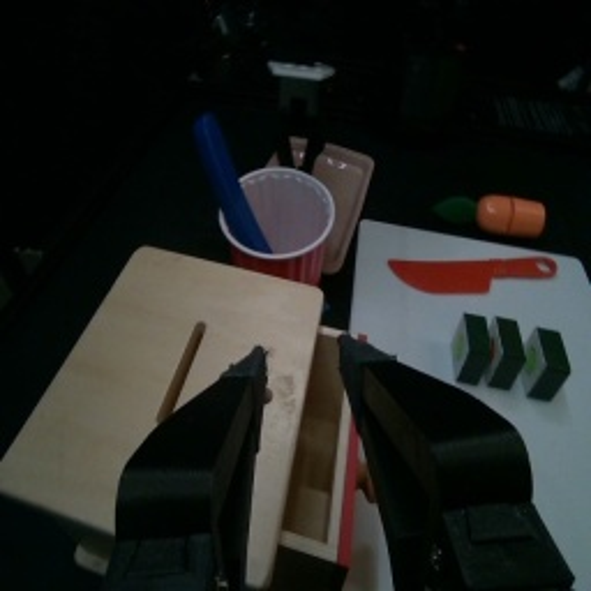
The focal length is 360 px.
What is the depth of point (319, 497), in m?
0.27
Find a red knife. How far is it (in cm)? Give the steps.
Position in the image: (425, 275)
Opposite edges: (398, 276), (555, 273)
Span in the image = sqrt((555 - 398)**2 + (276 - 273)**2) = 157 px
Physical span ~ 18.2 cm
Distance from the camera = focal length * physical span / span in the image = 360 * 18.2 / 157 = 41.7 cm
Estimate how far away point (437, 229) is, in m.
0.45
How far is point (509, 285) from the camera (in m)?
0.40
